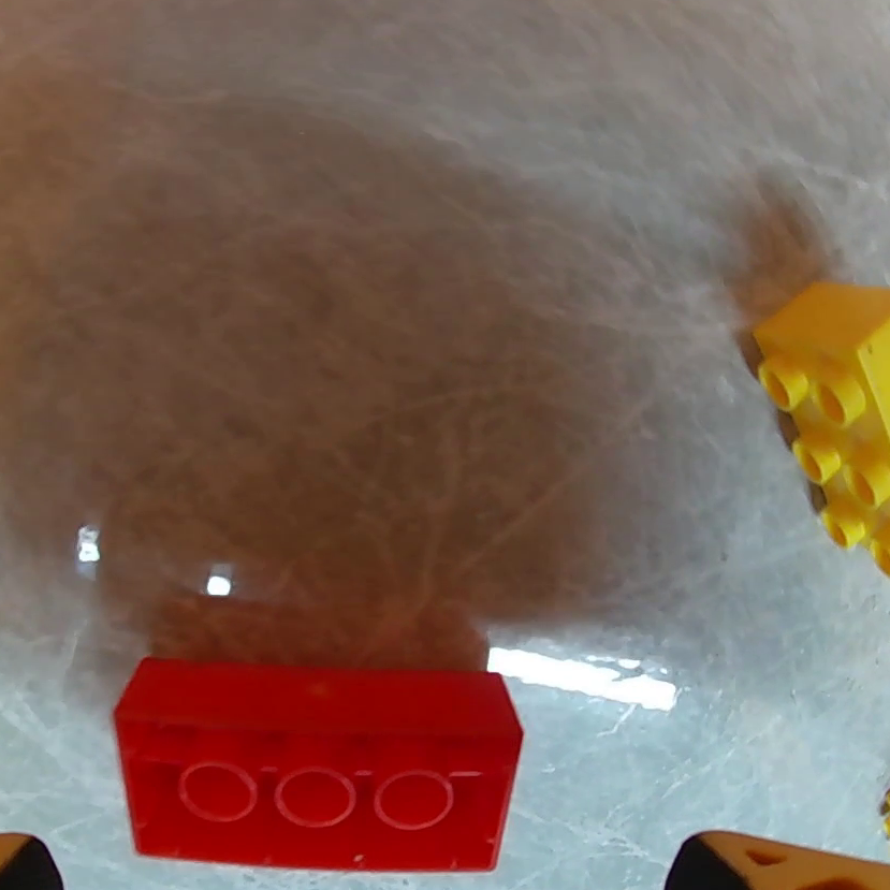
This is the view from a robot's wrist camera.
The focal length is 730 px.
In a horizontally flipped copy of this photo, is the yellow lego at (873, 428) to the right or left of the upturned red lego at (319, 762)? Answer: left
If someone behind the camera can't find the yellow lego at (873, 428), should I say check to the left or right of the upturned red lego at (319, 762)? Answer: right
